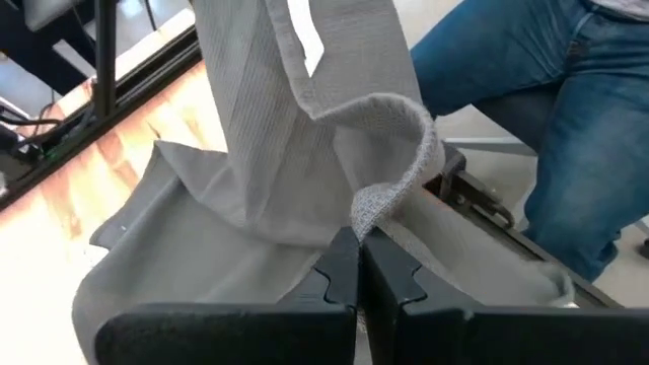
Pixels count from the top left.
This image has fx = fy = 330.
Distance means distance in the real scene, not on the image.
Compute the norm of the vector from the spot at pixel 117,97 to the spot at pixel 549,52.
About 77.6 cm
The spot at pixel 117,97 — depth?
About 52.2 cm
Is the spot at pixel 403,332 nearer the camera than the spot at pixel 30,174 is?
Yes
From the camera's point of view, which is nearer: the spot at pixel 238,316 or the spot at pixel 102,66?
The spot at pixel 238,316
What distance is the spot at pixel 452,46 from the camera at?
About 69.6 cm
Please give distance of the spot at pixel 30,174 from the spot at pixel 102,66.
About 19.8 cm
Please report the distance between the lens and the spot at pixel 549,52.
About 62.0 cm
